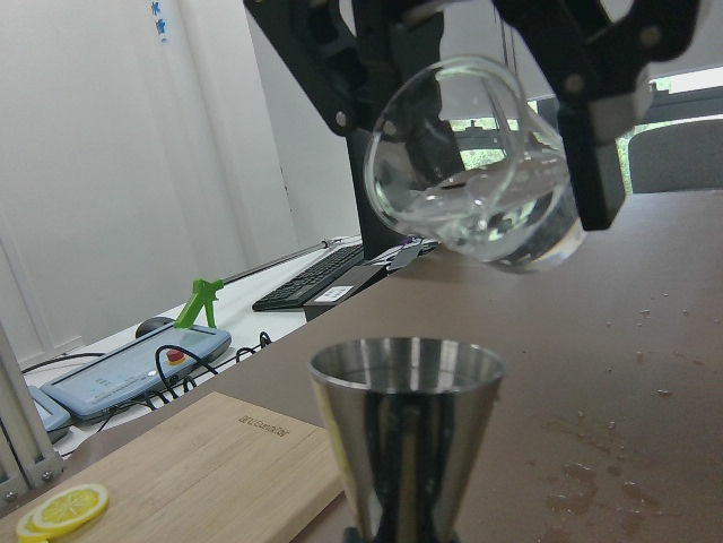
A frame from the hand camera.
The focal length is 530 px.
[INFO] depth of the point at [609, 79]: 13.4 cm
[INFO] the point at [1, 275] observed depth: 218.3 cm
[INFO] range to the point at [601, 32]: 13.2 cm
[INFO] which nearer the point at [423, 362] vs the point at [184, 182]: the point at [423, 362]
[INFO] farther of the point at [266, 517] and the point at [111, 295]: the point at [111, 295]
